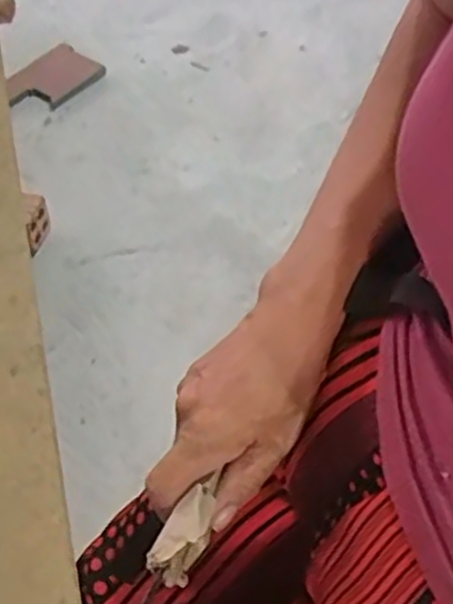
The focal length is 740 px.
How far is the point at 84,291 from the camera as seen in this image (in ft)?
3.945

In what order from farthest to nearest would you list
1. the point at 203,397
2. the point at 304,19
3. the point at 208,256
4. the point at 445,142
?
the point at 304,19 > the point at 208,256 > the point at 203,397 > the point at 445,142

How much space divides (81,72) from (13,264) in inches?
49.07

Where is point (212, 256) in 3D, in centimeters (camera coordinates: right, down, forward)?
(-2.7, -8.0, 128.4)

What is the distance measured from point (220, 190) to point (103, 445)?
1.801 feet

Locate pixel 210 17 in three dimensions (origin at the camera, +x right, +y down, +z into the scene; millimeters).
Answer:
(-42, -682, 1777)

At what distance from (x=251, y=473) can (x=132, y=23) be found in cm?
160.6

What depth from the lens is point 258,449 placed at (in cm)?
37.1

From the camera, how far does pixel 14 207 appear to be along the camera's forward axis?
52.1cm

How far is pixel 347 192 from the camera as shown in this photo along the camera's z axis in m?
0.403

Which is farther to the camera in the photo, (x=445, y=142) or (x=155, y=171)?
(x=155, y=171)

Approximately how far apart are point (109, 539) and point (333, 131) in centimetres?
112.8

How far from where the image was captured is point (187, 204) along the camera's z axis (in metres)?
1.364

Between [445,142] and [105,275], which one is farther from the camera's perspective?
[105,275]

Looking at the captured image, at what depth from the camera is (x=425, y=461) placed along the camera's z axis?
32.2 centimetres

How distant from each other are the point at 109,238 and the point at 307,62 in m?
0.675

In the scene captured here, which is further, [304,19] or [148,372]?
[304,19]

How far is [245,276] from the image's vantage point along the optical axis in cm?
125.8

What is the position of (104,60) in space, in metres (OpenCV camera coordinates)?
(-0.280, -0.551, 1.664)

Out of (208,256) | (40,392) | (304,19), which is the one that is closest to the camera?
(40,392)

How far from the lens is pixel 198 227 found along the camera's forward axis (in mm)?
1321

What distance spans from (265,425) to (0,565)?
0.495 feet

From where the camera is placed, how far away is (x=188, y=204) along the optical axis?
136.2 centimetres
